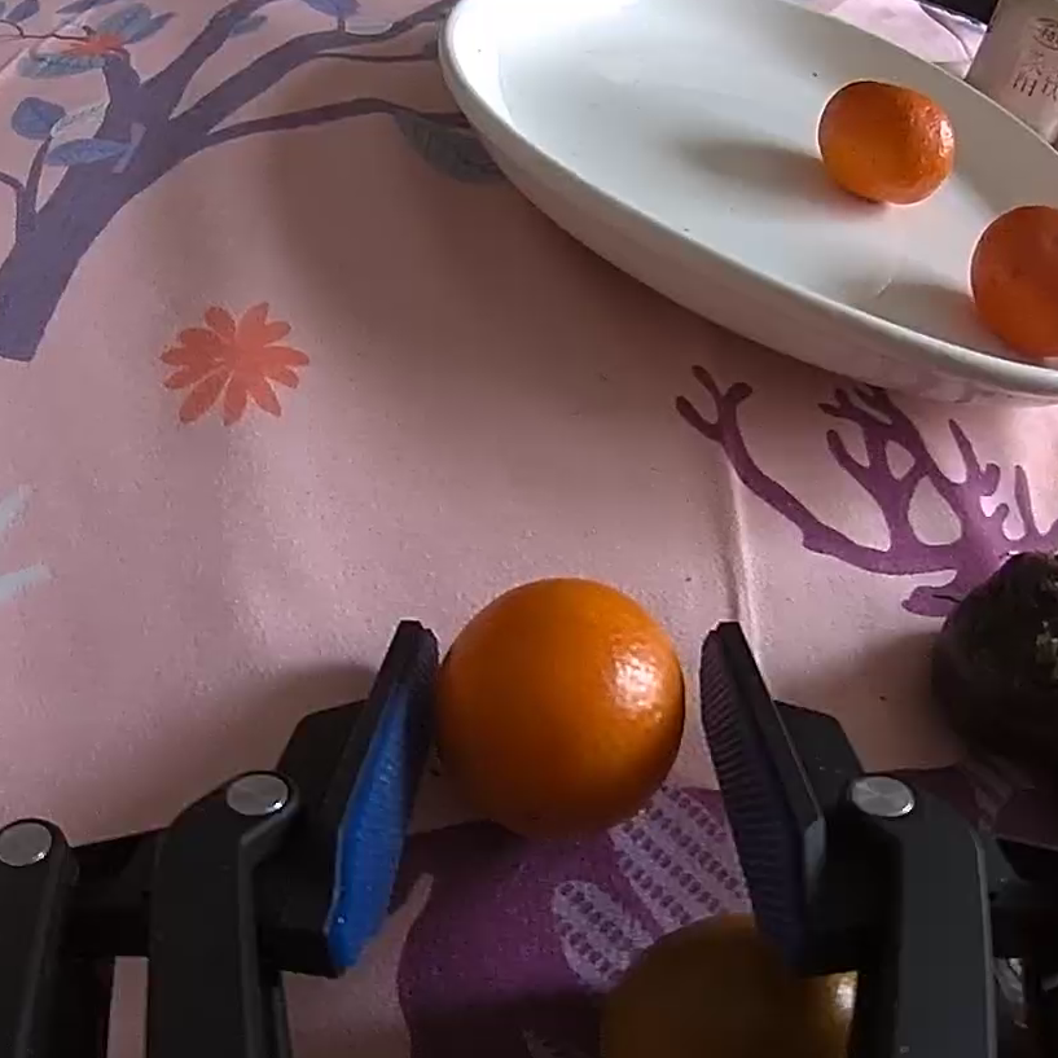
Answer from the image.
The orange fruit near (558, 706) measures 3.4 centimetres across.
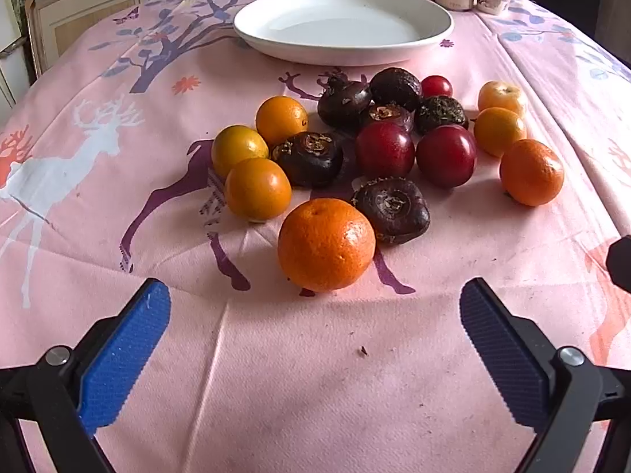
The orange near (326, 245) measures 4.5 centimetres across.
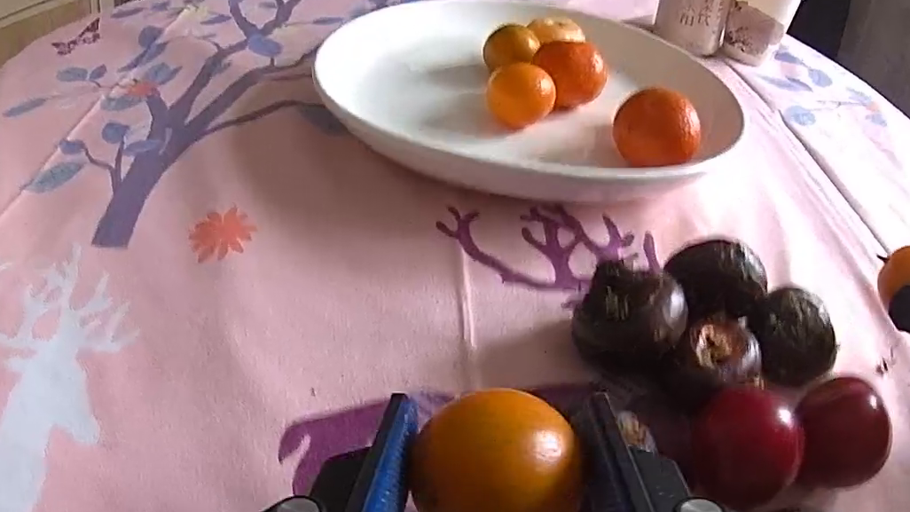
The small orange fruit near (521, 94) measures 3.7 centimetres across.
